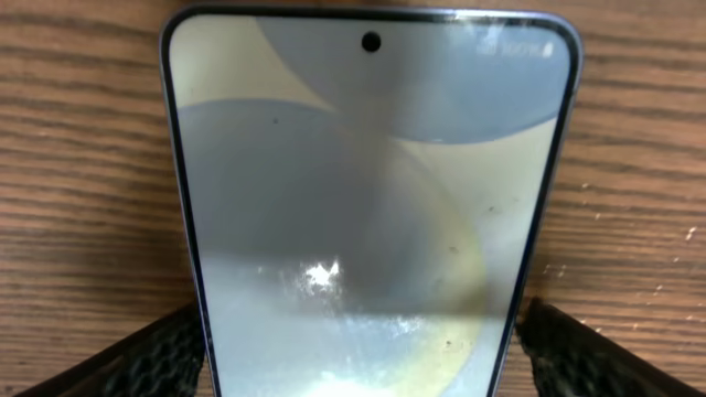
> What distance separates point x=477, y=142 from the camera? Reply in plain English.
From where the picture was taken, point x=477, y=142 is about 7.4 centimetres away.
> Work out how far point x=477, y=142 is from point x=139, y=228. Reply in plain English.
The straight-line distance between point x=477, y=142 and point x=139, y=228 is 8.0 centimetres.
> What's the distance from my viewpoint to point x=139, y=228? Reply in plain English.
The distance between the camera and point x=139, y=228 comes out to 8.5 centimetres.
